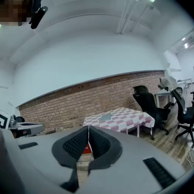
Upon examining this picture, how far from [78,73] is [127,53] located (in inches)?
51.16

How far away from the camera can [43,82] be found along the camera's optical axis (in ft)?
2.954

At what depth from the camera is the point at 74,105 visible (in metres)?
1.094

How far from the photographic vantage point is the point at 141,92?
863 mm

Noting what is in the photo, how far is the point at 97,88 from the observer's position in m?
1.163

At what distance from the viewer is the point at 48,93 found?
93.4 cm

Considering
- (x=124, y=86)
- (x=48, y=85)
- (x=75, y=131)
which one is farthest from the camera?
(x=124, y=86)

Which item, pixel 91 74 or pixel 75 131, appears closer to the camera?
pixel 75 131

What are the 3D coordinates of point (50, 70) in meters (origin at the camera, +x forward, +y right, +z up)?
(0.927, -0.980, 0.579)

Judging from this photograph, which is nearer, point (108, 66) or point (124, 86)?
point (108, 66)

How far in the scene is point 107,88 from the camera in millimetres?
1185

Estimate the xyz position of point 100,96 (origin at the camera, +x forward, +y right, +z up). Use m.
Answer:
(1.160, 0.066, 0.019)

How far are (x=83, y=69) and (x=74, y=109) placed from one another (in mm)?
831

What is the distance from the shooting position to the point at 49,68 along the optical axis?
0.923 metres

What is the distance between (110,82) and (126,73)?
0.432 metres

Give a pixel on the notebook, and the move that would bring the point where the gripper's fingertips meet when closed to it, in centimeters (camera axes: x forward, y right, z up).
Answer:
(105, 117), offset (71.3, 15.7, -24.8)

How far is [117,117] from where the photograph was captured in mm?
731

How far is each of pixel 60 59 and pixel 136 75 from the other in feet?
5.993
